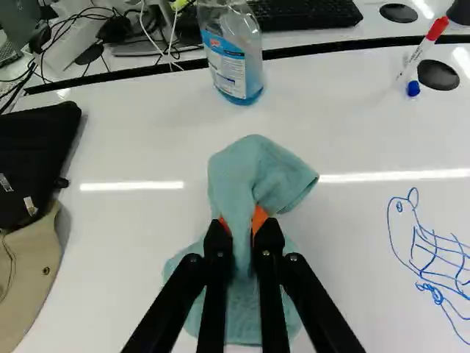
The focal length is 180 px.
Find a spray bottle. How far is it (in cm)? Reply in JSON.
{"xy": [234, 54], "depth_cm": 26.7}
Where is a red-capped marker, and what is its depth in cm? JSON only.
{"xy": [426, 45], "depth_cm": 25.9}
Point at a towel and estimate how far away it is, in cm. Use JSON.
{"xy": [253, 168], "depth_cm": 14.4}
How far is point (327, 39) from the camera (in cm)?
40.3
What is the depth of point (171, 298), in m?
0.097
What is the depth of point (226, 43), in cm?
25.8
